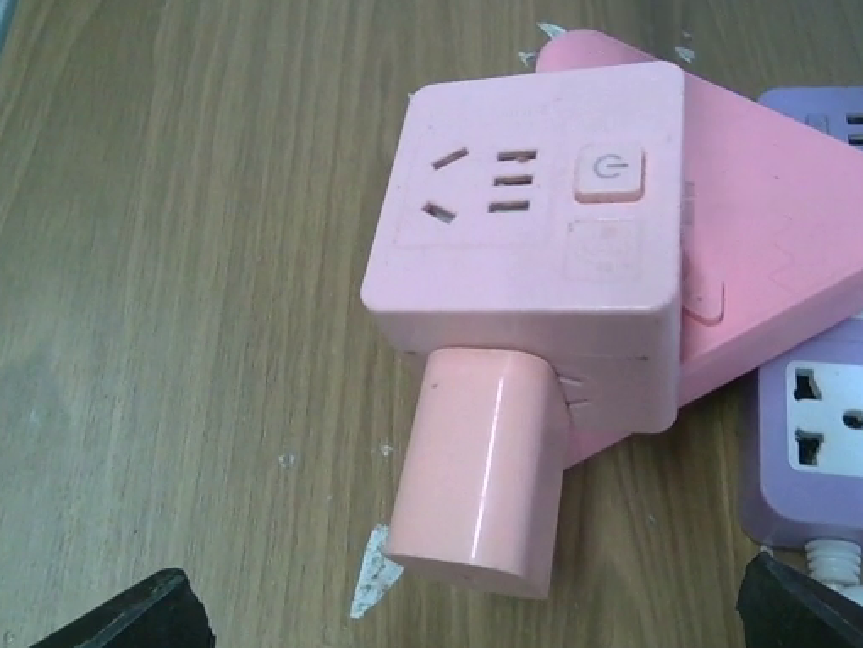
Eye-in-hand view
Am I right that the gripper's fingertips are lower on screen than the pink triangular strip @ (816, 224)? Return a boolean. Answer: true
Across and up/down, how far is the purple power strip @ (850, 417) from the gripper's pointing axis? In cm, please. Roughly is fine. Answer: right by 11 cm, down by 2 cm
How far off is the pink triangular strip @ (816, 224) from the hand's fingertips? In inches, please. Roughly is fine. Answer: 6 in
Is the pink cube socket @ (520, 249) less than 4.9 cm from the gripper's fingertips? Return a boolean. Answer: false
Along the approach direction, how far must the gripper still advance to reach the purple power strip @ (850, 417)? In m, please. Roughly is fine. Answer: 0.09 m
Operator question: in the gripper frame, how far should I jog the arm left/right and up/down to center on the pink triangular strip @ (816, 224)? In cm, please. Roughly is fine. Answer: right by 9 cm, up by 3 cm
